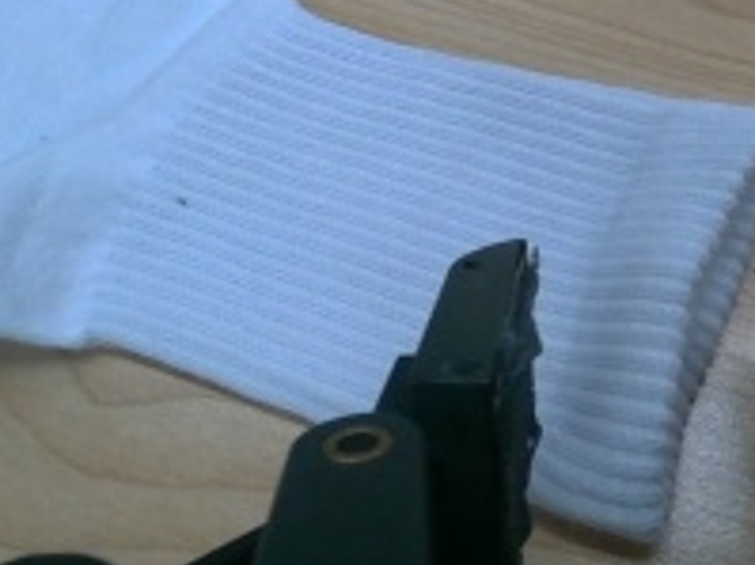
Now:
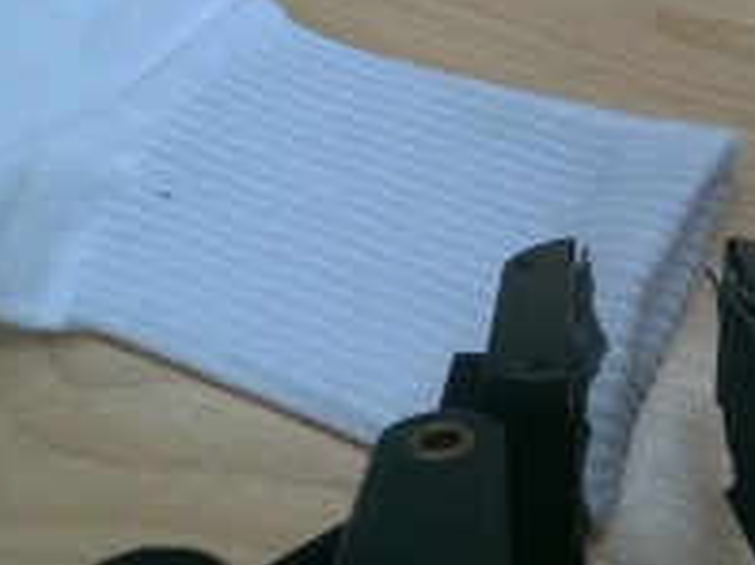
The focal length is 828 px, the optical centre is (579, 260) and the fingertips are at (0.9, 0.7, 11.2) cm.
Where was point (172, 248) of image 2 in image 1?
[191, 257]
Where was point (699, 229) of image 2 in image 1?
[748, 217]
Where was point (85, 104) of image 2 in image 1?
[93, 107]
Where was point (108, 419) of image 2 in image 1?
[133, 438]
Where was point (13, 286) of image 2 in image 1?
[28, 303]
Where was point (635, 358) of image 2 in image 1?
[685, 360]
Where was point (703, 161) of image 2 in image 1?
[749, 143]
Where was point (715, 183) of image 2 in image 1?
out of view
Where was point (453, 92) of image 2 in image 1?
[476, 79]
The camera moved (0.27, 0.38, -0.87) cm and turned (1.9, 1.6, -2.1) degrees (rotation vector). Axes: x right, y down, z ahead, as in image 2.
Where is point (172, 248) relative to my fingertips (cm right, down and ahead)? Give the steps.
Match in image 1: (191, 257)
Lens distortion: small
Corrected for the turn = (191, 257) rotated by (-1.9, -1.6, 2.1) degrees = (162, 270)
Shift in y = 270 - 248 = 22 px
Pixels from centre = 270 - 260 = 10 px
Depth = (focal length * move down - pixels from centre * move ahead) / shift = (828 * 0.38 - 10 * (-0.87)) / 22 = (314.64 - (-8.7)) / 22 = 323.34 / 22 = 14.7 cm
Right of the camera = (x - centre x) * depth / focal length = (172 - 579) * 14.7 / 828 = -7.2 cm
Down from the camera = (y - centre y) * depth / focal length = (248 - 260) * 14.7 / 828 = -0.2 cm
Offset = (right, down, depth) - fingertips = (-7.2, -0.2, 14.7) - (0.9, 0.7, 11.2) = (-8.1, -0.9, 3.5) cm
Between the fingers? no
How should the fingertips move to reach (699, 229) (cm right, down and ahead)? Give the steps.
Match in image 1: (748, 217)
Lens distortion: small
Corrected for the turn = (748, 217) rotated by (-1.9, -1.6, 2.1) degrees = (725, 250)
Shift in x = 725 - 699 = 26 px
Pixels from centre = 725 - 579 = 146 px
Depth = (focal length * move right - pixels from centre * move ahead) / shift = (828 * 0.27 - 146 * (-0.87)) / 26 = (223.56 - (-127.02)) / 26 = 350.58 / 26 = 13.5 cm
Right of the camera = (x - centre x) * depth / focal length = (699 - 579) * 13.5 / 828 = 2.0 cm
Down from the camera = (y - centre y) * depth / focal length = (229 - 260) * 13.5 / 828 = -0.5 cm
Offset = (right, down, depth) - fingertips = (2.0, -0.5, 13.5) - (0.9, 0.7, 11.2) = (1.1, -1.2, 2.3) cm
Between the fingers? no
